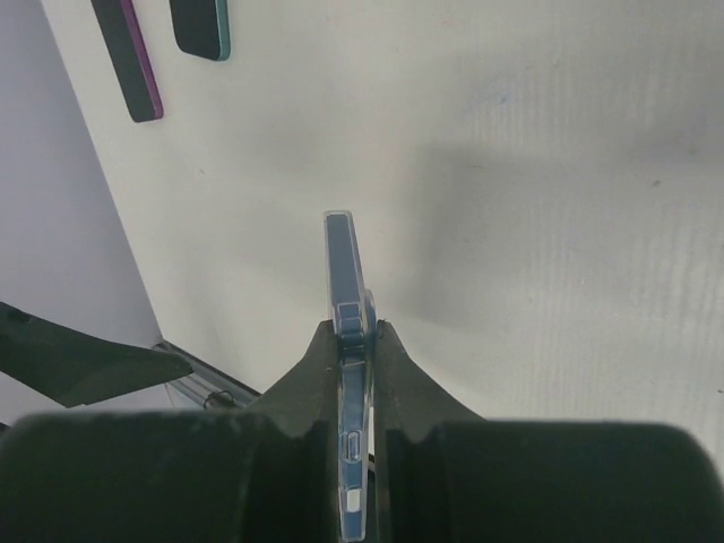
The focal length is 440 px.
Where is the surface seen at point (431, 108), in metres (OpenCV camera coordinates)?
(0.037, -0.093, 0.240)

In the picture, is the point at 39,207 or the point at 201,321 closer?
the point at 201,321

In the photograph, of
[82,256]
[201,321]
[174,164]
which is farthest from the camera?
[82,256]

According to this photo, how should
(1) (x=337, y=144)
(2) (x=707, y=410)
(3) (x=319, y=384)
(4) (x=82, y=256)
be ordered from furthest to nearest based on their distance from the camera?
(4) (x=82, y=256) → (1) (x=337, y=144) → (2) (x=707, y=410) → (3) (x=319, y=384)

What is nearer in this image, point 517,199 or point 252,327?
point 517,199

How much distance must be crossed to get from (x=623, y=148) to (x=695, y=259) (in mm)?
56

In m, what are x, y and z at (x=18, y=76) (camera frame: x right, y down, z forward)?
(-0.477, -0.278, 0.606)

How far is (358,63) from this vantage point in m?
0.261

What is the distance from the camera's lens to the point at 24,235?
0.638m

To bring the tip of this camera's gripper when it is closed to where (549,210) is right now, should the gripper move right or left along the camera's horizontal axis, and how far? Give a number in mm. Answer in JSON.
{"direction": "right", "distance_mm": 94}

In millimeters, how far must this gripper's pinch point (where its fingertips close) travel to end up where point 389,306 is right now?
174

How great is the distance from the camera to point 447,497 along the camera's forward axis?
31 mm

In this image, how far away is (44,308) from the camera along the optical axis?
67.2 centimetres

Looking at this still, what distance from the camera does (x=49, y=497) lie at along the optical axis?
3.0cm

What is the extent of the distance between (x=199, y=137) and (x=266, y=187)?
0.100 m

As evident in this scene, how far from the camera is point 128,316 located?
0.767 metres

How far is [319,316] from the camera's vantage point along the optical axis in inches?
15.36

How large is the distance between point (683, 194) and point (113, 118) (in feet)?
1.911

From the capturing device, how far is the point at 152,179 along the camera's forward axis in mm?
521

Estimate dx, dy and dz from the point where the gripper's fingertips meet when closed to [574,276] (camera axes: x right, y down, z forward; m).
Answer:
(0.109, -0.018, 0.074)

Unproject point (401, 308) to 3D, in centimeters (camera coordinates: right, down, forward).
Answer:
(2.7, 2.2, 31.6)

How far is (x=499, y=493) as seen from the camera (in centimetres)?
3.0

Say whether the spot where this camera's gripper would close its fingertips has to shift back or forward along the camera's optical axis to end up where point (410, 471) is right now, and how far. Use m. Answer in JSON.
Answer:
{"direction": "back", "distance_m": 0.102}

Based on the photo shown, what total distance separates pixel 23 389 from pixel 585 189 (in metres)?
0.800

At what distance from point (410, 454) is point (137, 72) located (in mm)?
495

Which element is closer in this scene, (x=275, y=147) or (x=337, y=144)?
(x=337, y=144)

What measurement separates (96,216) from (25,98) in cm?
18.3
